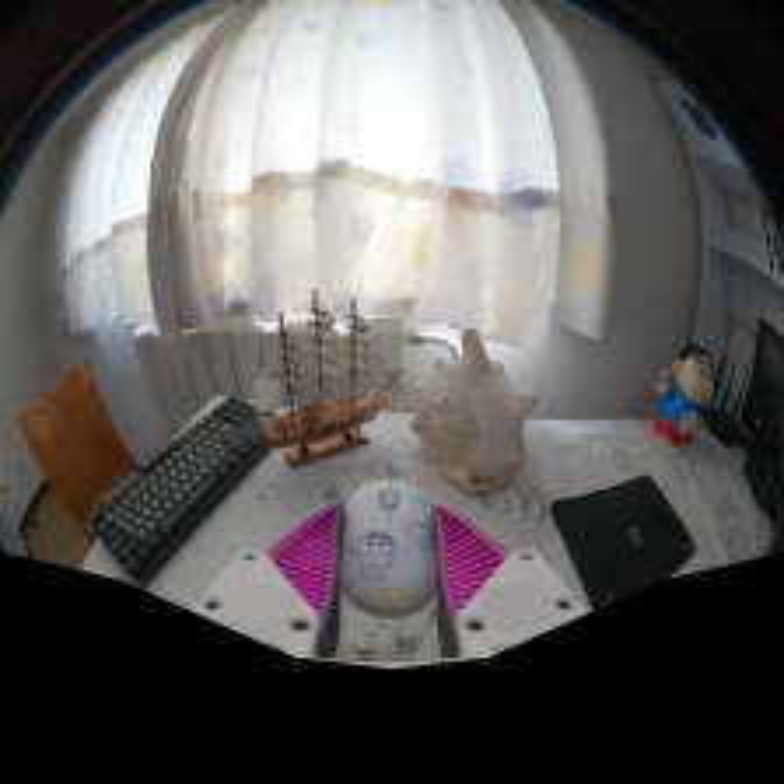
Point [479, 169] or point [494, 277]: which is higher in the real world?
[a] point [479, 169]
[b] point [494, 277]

[a] point [479, 169]

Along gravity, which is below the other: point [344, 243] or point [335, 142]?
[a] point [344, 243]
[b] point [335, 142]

[a] point [344, 243]

